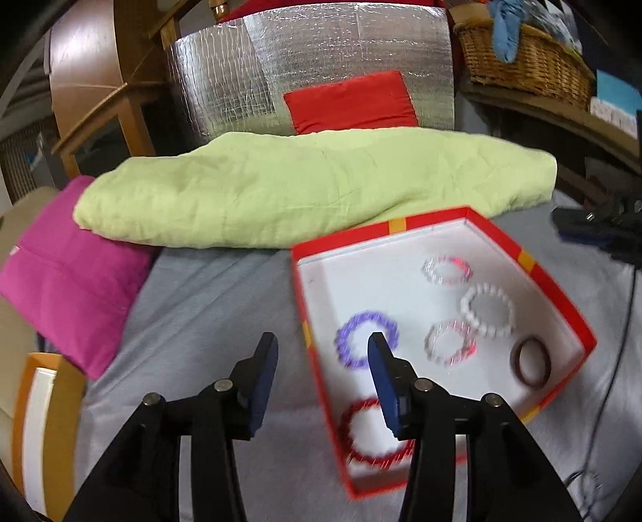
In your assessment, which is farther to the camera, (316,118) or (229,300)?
(316,118)

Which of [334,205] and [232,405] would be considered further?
[334,205]

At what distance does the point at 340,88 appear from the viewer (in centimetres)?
62.6

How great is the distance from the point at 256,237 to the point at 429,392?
0.909 ft

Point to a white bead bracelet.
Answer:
(468,299)

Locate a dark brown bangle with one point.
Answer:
[518,357]

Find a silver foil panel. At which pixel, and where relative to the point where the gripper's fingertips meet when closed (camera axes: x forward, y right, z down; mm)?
(224, 76), offset (455, -326, -708)

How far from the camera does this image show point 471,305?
21.6cm

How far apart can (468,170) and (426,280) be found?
0.783 ft

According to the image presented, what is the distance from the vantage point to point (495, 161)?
321 mm

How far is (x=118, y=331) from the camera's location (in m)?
0.265

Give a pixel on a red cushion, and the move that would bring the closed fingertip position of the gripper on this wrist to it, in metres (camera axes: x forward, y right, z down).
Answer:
(349, 102), offset (0.509, 0.093, -0.581)

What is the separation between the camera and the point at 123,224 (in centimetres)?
25.7

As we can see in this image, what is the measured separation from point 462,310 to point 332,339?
0.131m

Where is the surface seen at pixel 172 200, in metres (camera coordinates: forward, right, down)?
(0.264, -0.189, -0.096)

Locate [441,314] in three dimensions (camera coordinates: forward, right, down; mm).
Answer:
(218, 118, 38)

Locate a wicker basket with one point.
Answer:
[530,60]

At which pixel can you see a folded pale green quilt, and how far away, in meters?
[304,185], 0.301 meters

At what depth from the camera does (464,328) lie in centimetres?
19.9

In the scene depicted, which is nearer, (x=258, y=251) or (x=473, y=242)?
(x=473, y=242)

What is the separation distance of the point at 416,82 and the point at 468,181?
0.621 meters

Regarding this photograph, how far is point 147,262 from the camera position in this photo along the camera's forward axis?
342mm

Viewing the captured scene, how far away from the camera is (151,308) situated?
0.958 feet
